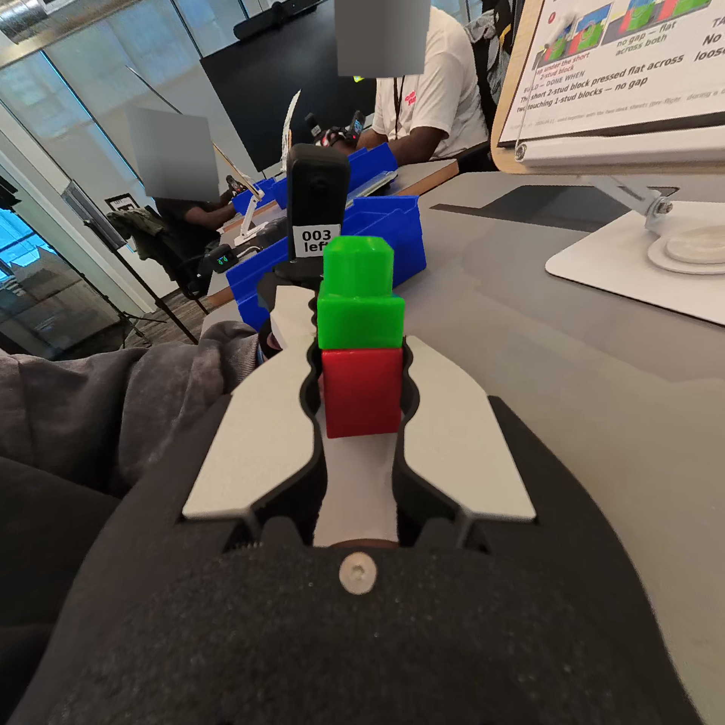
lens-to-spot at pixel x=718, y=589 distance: 13 centimetres
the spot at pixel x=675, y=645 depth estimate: 13 centimetres
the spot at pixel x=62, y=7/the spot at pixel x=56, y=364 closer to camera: the spot at pixel x=56, y=364
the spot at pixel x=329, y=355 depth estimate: 10 centimetres
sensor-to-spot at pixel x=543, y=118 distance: 26 centimetres
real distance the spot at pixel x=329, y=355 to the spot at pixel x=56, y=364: 46 centimetres
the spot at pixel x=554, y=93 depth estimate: 25 centimetres
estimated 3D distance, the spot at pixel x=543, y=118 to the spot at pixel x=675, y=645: 35 centimetres
